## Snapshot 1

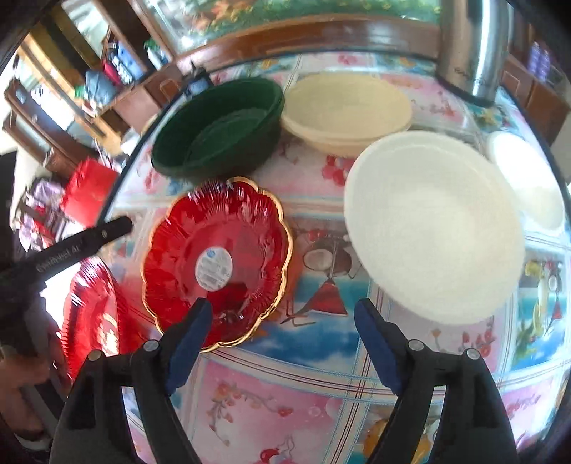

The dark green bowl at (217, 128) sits 31 cm from the camera.
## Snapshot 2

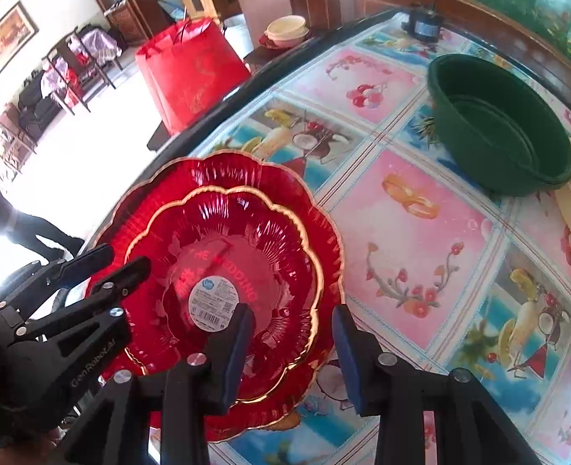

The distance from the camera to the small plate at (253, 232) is 20 cm.
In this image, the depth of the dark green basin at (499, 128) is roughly 21 cm.
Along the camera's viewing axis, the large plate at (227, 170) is 19 cm out.
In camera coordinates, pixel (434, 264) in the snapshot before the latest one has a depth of 16 cm.
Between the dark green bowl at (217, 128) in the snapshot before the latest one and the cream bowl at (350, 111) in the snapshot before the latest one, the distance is 21 cm.
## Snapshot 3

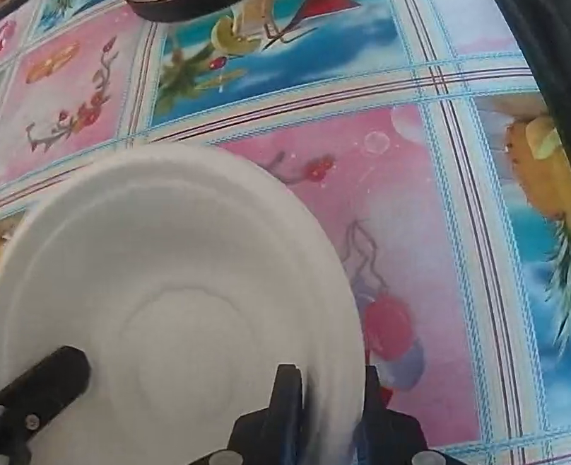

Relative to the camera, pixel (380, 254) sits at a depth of 14 cm.
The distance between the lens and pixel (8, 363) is 13 cm.
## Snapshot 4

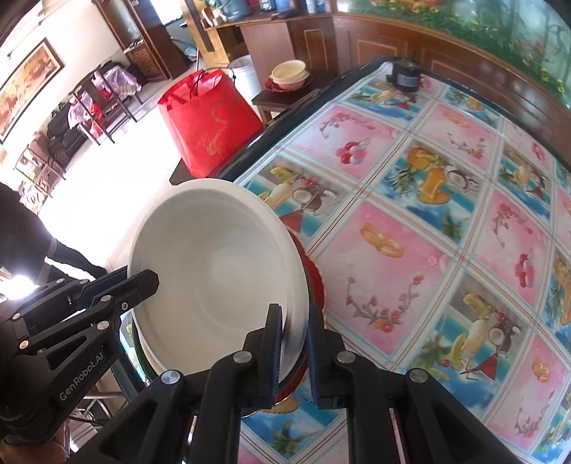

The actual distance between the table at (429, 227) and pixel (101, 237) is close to 199 cm.
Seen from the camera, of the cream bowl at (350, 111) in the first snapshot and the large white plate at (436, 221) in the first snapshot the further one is the cream bowl.
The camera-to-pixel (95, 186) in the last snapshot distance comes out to 183 cm.
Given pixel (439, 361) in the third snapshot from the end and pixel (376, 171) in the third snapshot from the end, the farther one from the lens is pixel (376, 171) in the third snapshot from the end.
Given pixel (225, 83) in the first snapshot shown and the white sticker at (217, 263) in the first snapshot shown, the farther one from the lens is pixel (225, 83) in the first snapshot shown.
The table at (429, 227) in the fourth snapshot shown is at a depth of 23 cm.
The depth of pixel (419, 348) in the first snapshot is 7 cm.
